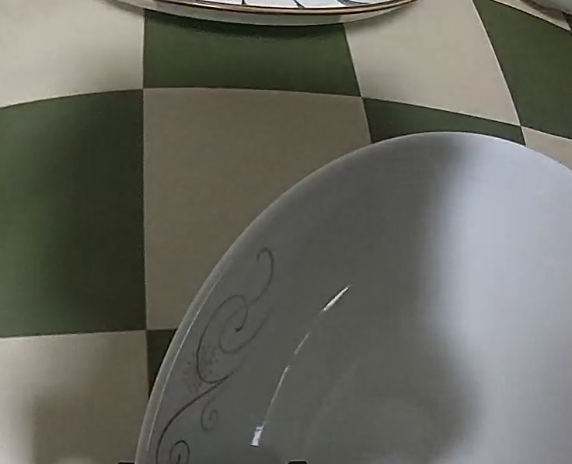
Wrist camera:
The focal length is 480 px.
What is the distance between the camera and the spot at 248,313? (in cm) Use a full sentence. The z-distance from the camera to the spot at 248,313 is 12.3 cm.
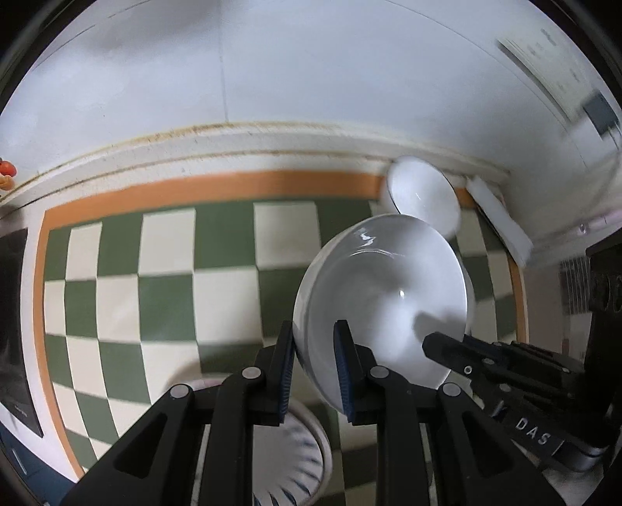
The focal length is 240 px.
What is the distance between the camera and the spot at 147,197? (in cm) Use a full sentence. The z-distance from the camera to the spot at 147,197 is 26.7 cm.
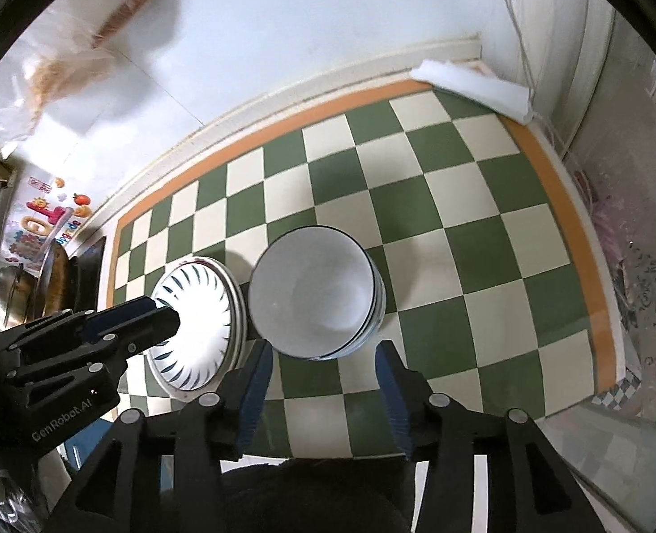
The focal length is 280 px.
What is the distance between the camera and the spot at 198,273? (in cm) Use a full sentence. The z-distance from the camera to the spot at 198,273 is 37.3 cm.
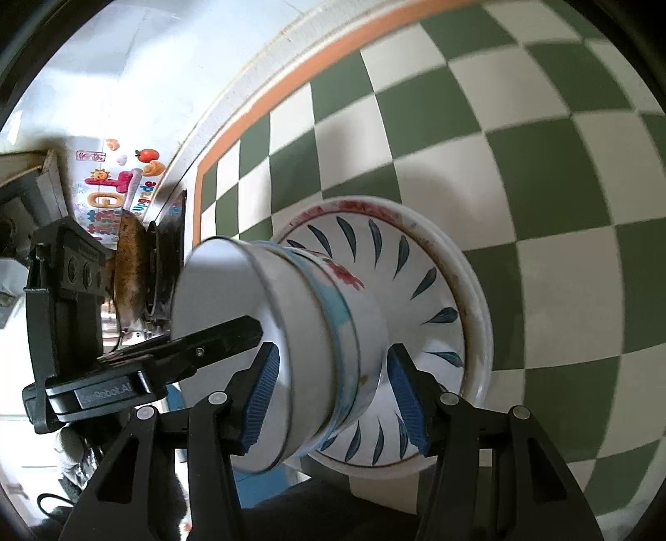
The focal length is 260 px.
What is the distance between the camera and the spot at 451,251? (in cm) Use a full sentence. The z-distance from the camera to the spot at 451,251 is 11.8 cm.
